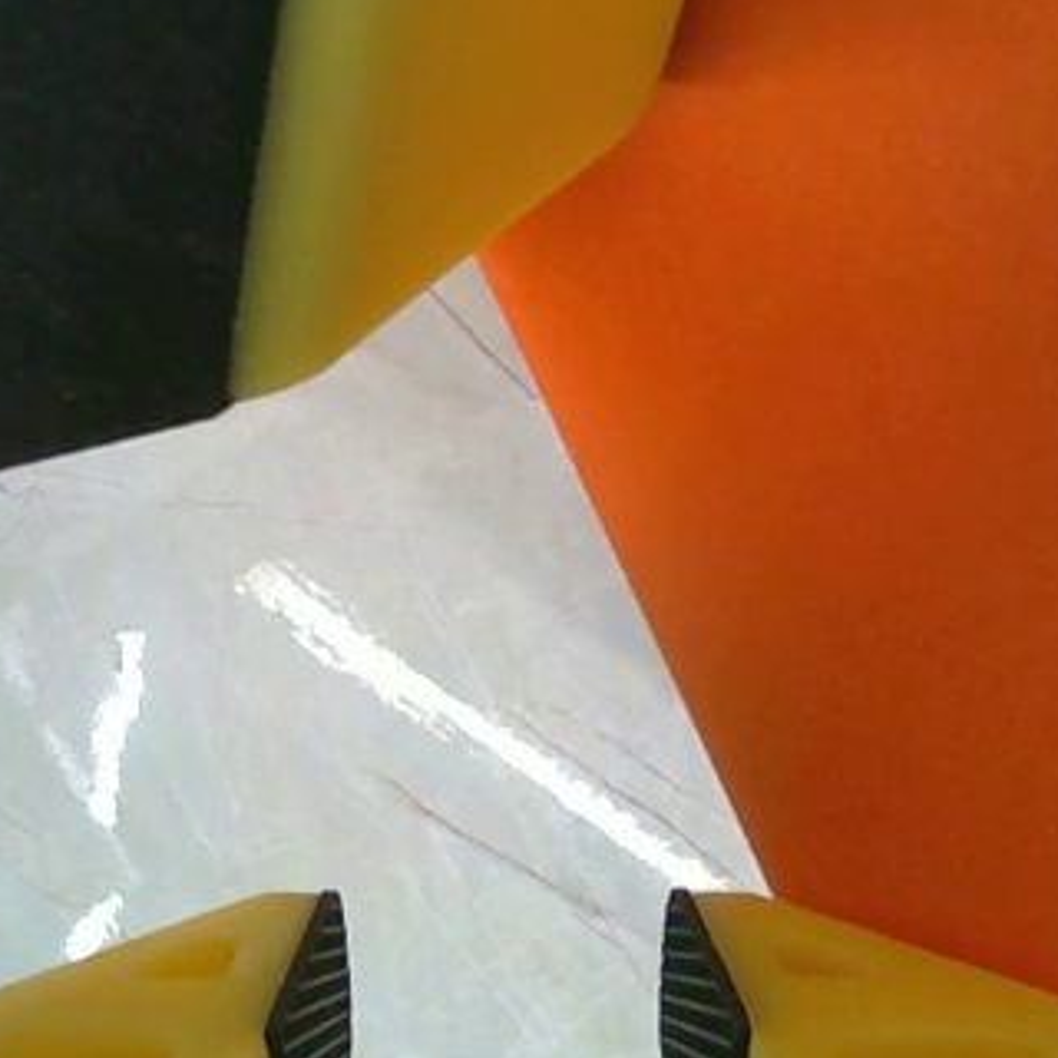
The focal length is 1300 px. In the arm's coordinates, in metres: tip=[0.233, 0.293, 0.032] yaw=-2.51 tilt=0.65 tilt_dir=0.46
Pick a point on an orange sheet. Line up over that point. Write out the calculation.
Orange sheet: at (1010, 338)
Spot straight below the gripper: (673, 796)
Offset right in the picture ≈ 0.023 m
Offset up in the picture ≈ 0.045 m
Picture right, in the arm's axes = (cos(yaw), sin(yaw)) = (cos(-2.51), sin(-2.51)) = (-0.807, -0.590)
Picture up, in the arm's axes = (-sin(yaw), cos(yaw)) = (0.590, -0.807)
Move = offset right × picture right + offset up × picture up = 0.023 × (-0.807, -0.590) + 0.045 × (0.590, -0.807) = (0.008, -0.050) m
New position = tip + move = (0.233, 0.293) + (0.008, -0.050) = (0.241, 0.243) m
Length of the move = √(0.008² + (-0.050)²) = 0.051 m
Lined up before the move (within 0.02 m)? 0.051 ≥ 0.02, so no
